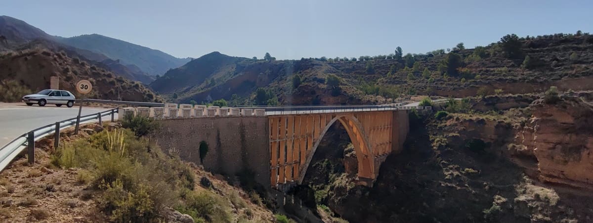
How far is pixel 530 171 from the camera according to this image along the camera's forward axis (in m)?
31.3

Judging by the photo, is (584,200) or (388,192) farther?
(388,192)

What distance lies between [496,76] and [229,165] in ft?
185

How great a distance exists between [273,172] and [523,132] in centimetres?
2512

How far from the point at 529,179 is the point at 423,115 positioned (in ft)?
53.8

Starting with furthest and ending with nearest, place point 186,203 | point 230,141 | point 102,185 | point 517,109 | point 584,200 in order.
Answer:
1. point 517,109
2. point 584,200
3. point 230,141
4. point 186,203
5. point 102,185

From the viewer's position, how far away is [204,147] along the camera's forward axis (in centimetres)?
1797

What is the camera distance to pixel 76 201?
6.61m

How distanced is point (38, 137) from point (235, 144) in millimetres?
12023

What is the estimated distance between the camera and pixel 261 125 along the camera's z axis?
72.4 feet

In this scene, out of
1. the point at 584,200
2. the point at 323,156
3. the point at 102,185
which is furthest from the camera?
the point at 323,156

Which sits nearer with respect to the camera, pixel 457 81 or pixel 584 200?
pixel 584 200

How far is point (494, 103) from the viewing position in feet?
145

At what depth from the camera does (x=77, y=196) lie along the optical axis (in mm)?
6852

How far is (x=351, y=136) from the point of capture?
35.2 metres

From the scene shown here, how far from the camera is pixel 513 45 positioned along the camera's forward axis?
2655 inches

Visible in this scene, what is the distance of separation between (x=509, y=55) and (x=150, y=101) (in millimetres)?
64255

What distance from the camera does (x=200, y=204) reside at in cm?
1099

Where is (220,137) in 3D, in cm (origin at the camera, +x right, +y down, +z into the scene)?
(-412, 140, 1917)

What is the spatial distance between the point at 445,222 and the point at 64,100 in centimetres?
2968

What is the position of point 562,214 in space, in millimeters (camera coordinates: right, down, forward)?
(20364, 7918, 27031)

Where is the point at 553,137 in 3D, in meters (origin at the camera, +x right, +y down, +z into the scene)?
(21.72, 2.17, 29.83)

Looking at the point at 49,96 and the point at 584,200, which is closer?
the point at 49,96
